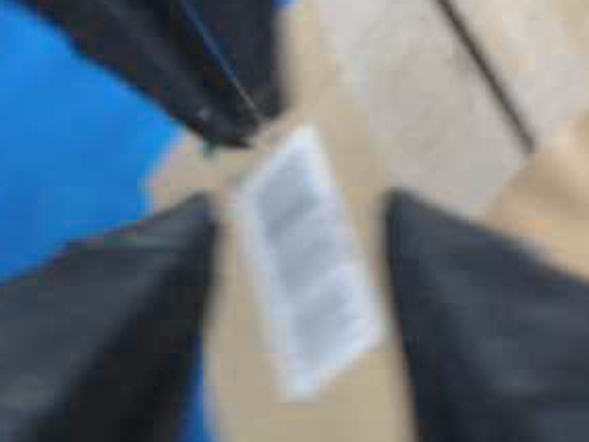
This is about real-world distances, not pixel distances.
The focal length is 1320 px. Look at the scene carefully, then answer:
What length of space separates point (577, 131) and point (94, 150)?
0.356m

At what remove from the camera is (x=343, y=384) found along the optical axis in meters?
0.269

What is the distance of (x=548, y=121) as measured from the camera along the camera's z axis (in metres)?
0.245

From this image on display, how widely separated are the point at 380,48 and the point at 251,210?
1.97 inches

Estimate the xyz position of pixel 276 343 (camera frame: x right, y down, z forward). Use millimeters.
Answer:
(-4, 27, 287)

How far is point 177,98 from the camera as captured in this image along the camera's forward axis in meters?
0.170

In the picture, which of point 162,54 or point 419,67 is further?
point 419,67

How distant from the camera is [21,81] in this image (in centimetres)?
62.5

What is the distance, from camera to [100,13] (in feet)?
0.553

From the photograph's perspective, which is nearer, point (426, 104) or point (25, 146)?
point (426, 104)

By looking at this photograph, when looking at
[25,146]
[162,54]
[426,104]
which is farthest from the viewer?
[25,146]

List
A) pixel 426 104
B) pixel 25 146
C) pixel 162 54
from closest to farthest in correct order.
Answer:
1. pixel 162 54
2. pixel 426 104
3. pixel 25 146

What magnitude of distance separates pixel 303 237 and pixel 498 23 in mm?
64

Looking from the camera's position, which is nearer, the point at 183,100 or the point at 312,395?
the point at 183,100

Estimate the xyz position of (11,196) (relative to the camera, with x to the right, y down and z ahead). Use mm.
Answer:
(-130, -11, 604)

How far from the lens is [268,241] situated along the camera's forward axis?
11.70 inches

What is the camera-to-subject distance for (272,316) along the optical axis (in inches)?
11.43

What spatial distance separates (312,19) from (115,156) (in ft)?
0.885

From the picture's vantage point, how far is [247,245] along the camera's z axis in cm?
30.2

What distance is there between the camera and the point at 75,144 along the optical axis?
579mm

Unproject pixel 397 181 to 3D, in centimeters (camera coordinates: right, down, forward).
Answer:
(2.1, -0.8, 26.9)

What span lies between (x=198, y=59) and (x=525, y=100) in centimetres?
9.8
